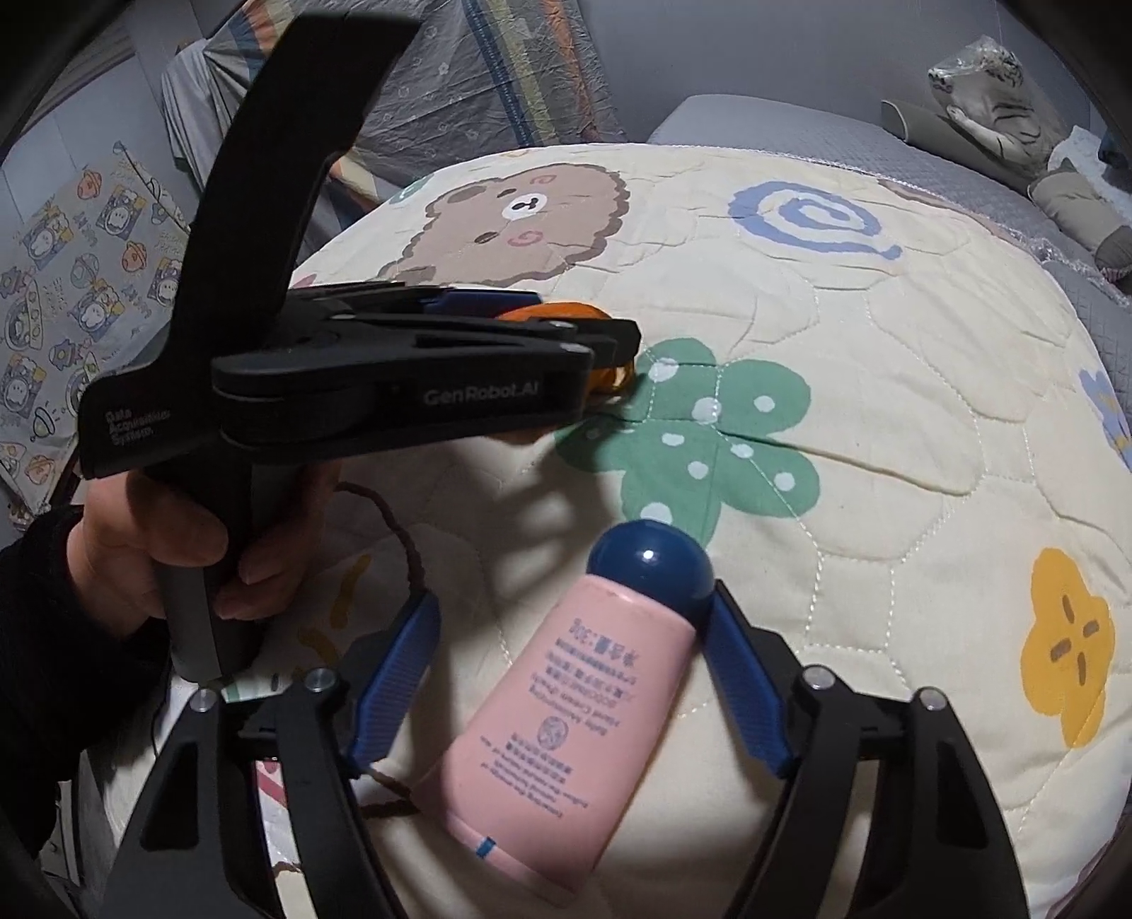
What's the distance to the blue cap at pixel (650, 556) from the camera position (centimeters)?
10.8
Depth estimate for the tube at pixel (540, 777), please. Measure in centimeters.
8.6
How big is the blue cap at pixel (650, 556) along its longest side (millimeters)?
34
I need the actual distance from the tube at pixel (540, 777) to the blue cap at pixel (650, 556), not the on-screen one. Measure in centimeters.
6.2
